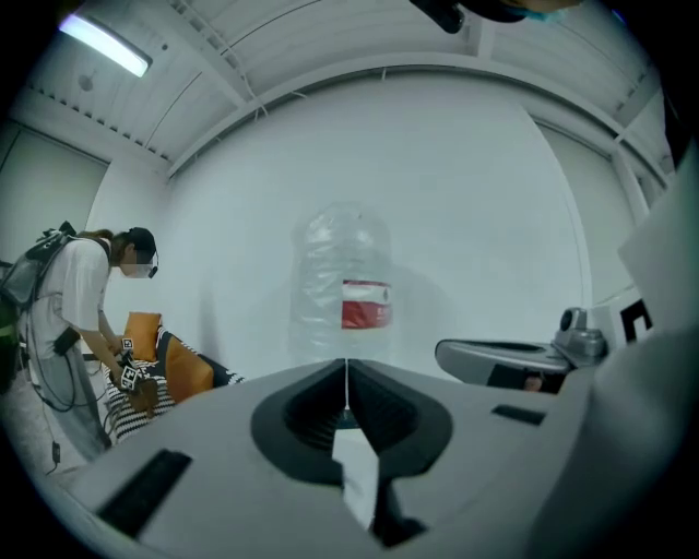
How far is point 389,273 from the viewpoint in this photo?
40.5 cm

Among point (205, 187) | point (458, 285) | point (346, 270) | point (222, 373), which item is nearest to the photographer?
point (346, 270)

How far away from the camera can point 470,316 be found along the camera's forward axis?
49.3cm

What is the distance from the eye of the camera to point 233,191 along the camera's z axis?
956mm

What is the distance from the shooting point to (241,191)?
921mm

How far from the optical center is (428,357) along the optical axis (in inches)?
20.07

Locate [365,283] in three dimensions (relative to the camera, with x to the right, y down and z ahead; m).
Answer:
(0.035, 0.008, 0.341)

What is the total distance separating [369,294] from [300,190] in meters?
0.71

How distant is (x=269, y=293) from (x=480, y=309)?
2.899 feet

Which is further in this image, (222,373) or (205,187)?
(205,187)

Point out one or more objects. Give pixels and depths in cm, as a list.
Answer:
- bottle (347,289): 32.9 cm

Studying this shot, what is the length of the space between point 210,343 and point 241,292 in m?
0.48

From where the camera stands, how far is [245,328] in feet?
2.51

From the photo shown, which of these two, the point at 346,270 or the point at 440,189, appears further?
the point at 440,189

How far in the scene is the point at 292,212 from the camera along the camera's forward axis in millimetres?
766

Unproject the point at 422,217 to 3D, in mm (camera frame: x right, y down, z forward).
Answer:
(287, -240, 587)

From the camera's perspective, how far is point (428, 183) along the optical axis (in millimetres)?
594

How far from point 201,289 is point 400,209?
4.356 feet
